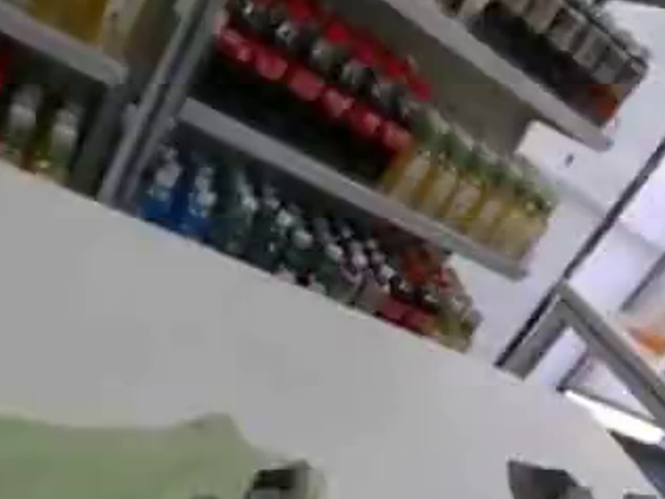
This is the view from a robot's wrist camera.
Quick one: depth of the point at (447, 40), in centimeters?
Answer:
136.1 centimeters.
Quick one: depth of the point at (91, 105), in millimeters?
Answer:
1344 millimeters.
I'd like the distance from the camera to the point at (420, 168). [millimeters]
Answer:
1439 millimeters.
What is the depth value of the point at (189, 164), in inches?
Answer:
56.2 inches.
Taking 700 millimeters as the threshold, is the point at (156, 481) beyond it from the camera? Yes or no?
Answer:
No.
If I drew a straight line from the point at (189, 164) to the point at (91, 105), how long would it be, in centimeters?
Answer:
21.0 centimeters.
